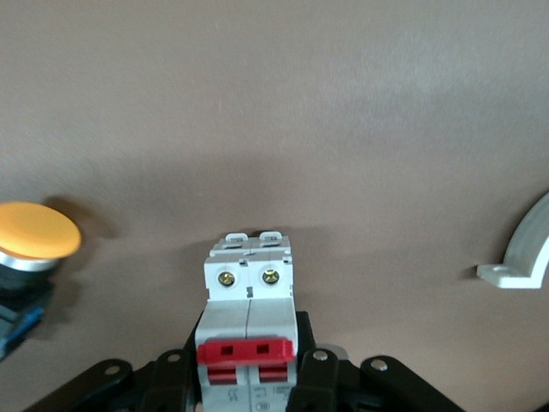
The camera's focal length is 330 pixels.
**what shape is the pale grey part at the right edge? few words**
curved arch with a flat foot

**Could you estimate how far pixel (130,283) is from the camera? (in cm) A rough figure will do.**
18 cm

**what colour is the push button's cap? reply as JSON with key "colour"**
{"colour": "yellow"}

**distance from camera to the circuit breaker at (249,300)? (in cm) A rough figure will do.**
13 cm

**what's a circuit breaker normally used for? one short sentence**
It cuts off the power when a circuit is overloaded or shorted.

